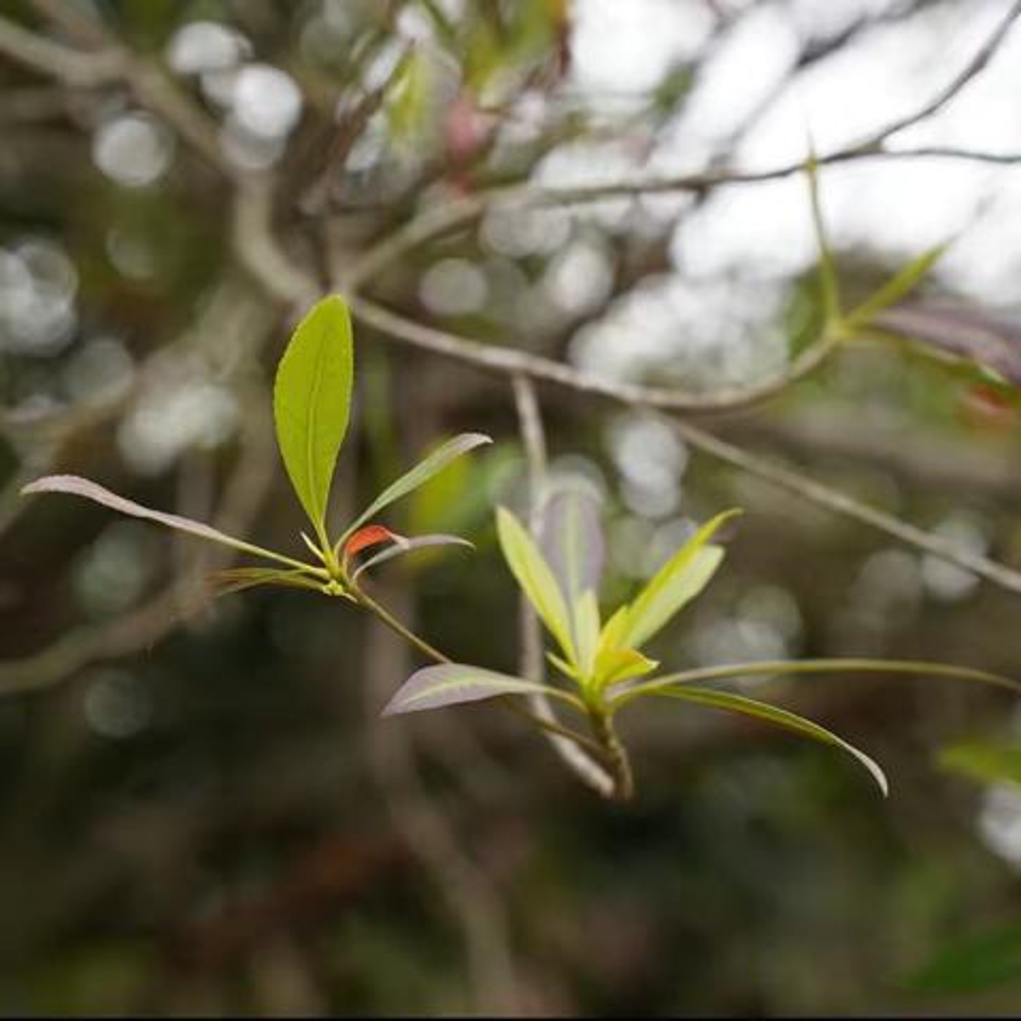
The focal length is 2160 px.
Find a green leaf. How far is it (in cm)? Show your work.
Pixel: (152, 515)
Edges: (37, 479), (315, 568)
Span in pixels = √((315 − 37)² + (568 − 479)²) = 292 px
Real span ≈ 6.2 cm
Distance = focal length × real span / span in pixels = 2160 × 6.2 / 292 = 45.9 cm
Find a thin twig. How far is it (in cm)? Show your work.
Pixel: (526, 611)
Edges: (517, 377), (590, 785)
Span in pixels = √((590 − 517)² + (785 − 377)²) = 414 px
Real span ≈ 11.8 cm
Distance = focal length × real span / span in pixels = 2160 × 11.8 / 414 = 61.6 cm
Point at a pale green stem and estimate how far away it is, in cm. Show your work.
Pixel: (447, 660)
Edges: (352, 592), (603, 751)
Span in pixels = √((603 − 352)² + (751 − 592)²) = 297 px
Real span ≈ 6.5 cm
Distance = focal length × real span / span in pixels = 2160 × 6.5 / 297 = 47.3 cm
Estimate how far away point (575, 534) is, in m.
0.579
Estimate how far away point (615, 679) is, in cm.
50.8
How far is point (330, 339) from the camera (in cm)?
46.7
